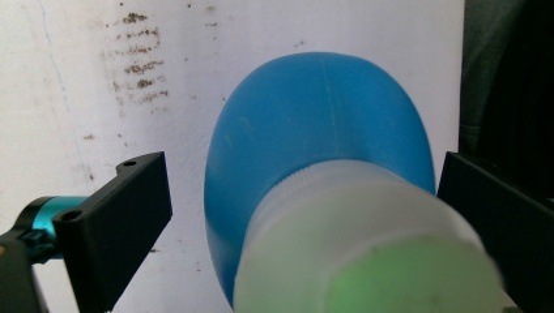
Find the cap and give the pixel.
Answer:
(365,254)

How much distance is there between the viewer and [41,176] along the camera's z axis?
0.721ft

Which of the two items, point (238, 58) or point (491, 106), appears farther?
point (491, 106)

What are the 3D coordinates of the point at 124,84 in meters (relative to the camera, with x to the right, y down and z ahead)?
(-0.112, -0.054, 0.208)

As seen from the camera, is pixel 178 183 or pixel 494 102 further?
pixel 494 102

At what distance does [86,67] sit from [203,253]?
0.553 feet

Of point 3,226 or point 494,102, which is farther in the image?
point 494,102

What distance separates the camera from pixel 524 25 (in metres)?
0.277

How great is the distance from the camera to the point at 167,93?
210mm

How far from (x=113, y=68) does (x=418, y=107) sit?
23.1 cm

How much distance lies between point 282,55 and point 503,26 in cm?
25.5

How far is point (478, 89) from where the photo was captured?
0.320 metres

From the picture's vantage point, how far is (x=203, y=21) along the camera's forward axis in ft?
0.660

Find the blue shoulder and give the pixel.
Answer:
[314, 131]

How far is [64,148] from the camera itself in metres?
0.216

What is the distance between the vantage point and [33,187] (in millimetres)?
221

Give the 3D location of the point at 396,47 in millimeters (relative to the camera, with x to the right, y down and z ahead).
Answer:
(89, -81, 210)

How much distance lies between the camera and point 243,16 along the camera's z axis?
0.202 metres

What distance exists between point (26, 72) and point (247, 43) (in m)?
0.161
